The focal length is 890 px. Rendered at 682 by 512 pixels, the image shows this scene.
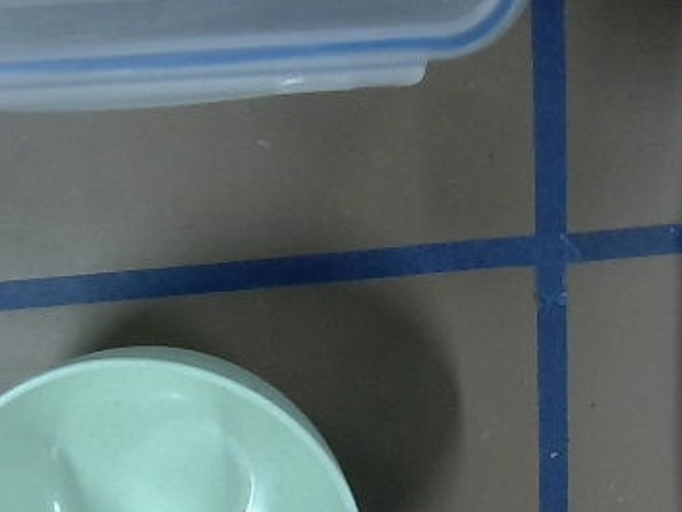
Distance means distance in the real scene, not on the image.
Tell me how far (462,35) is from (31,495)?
21.3 centimetres

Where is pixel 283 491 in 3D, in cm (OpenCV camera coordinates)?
(-2.0, 8.1, 30.3)

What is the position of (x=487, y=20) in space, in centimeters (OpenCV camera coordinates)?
(3.2, -5.1, 20.2)

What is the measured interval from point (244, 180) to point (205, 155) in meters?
0.01

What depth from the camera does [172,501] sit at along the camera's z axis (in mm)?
316

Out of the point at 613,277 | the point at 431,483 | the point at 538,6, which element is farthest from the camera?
the point at 431,483

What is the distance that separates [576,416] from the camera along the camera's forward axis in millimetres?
307

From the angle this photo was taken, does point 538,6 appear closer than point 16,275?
Yes

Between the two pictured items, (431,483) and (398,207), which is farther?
(431,483)

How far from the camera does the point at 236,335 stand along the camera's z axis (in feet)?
0.99

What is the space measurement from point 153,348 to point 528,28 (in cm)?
15.4

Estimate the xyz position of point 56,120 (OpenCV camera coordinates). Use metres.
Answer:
(-0.090, -0.043, 0.285)

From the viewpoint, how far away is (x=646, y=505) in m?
0.32

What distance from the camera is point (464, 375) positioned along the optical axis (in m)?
0.30

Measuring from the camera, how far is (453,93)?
28.1 centimetres

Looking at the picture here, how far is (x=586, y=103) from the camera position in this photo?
0.28 metres

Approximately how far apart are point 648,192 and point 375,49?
125mm

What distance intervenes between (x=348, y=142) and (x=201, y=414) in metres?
0.10

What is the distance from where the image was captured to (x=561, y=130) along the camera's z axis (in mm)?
283

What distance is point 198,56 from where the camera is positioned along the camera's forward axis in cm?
20.6

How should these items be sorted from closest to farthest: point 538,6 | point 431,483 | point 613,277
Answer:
point 538,6 → point 613,277 → point 431,483

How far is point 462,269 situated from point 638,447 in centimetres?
9.0

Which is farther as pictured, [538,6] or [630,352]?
[630,352]
